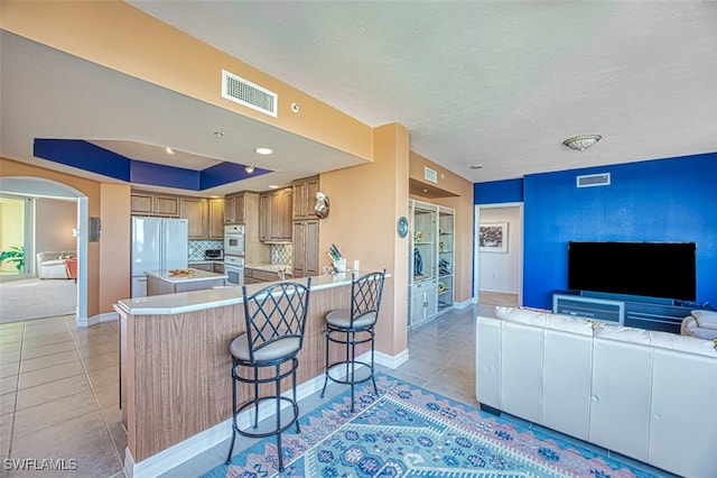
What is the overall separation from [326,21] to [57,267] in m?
11.5

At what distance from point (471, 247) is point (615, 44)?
15.6 ft

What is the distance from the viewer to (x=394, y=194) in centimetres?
316

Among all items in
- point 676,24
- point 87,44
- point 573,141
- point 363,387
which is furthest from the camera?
point 573,141

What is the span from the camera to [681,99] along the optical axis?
8.34 ft

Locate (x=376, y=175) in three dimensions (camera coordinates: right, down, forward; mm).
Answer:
(214, -731, 3320)

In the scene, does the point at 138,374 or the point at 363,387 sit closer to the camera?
the point at 138,374

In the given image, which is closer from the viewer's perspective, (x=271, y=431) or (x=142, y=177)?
(x=271, y=431)

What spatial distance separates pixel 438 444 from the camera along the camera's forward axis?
2.01 metres

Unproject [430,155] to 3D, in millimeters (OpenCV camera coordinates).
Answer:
(1102, -1273, 4383)

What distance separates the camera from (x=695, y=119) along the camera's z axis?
2.96m

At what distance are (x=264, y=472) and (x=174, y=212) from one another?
5.61 meters

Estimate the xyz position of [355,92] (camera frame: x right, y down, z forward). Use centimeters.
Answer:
(-2, -128, 251)

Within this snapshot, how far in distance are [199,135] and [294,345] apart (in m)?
1.96

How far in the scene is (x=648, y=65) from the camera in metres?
2.06

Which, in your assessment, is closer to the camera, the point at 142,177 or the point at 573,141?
the point at 573,141

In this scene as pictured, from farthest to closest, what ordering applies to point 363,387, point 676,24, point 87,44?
point 363,387 > point 676,24 > point 87,44

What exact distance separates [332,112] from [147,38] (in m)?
1.51

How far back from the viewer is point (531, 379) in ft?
6.95

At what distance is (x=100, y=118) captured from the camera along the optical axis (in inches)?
84.8

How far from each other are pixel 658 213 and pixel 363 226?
15.2 feet

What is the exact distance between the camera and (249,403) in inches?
80.7

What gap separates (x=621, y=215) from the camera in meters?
4.67
